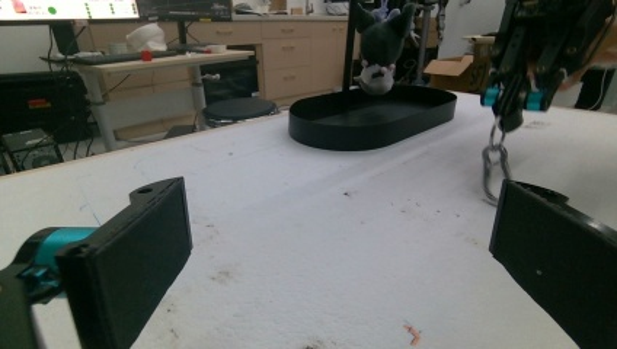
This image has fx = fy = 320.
<question>Given the point at x=3, y=165 and the point at x=251, y=163, return the one closer to the camera.
A: the point at x=3, y=165
B: the point at x=251, y=163</question>
<answer>B</answer>
<question>Given the point at x=352, y=306 and the point at x=188, y=95, return the one closer to the camera.
A: the point at x=352, y=306
B: the point at x=188, y=95</question>
<answer>A</answer>
<question>Given the point at x=470, y=28 and the point at x=284, y=230, return the one closer to the camera.
A: the point at x=284, y=230
B: the point at x=470, y=28</question>
<answer>A</answer>
